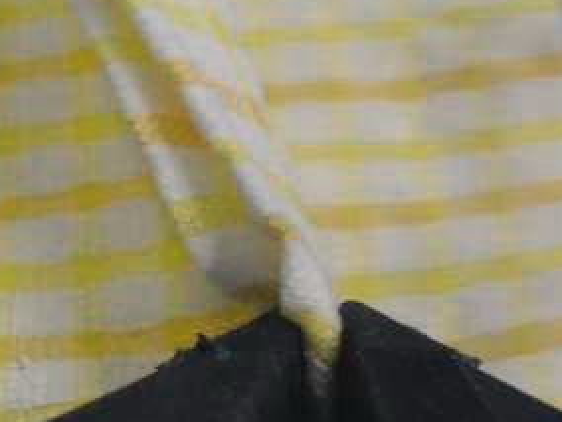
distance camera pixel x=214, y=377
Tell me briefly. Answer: Approximately 4.4 inches.
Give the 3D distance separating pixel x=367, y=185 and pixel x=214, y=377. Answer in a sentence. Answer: I get 4.8 inches.
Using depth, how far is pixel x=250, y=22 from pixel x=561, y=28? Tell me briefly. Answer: About 2.3 inches.
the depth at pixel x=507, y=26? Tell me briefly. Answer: Close to 9.5 inches.
